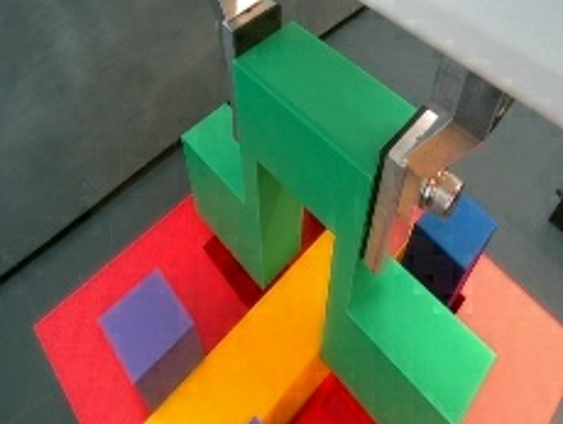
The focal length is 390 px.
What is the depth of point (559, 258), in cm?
31.4
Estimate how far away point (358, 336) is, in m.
0.158
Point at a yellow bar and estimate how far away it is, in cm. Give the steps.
Pixel: (268, 368)
Opposite edges: (209, 356), (290, 420)
Span in the image = sqrt((290 - 209)^2 + (420 - 356)^2) = 103 px
Actual span: about 4.8 cm
Depth = focal length * actual span / span in the image = 390 * 4.8 / 103 = 18.2 cm
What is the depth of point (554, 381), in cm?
21.1
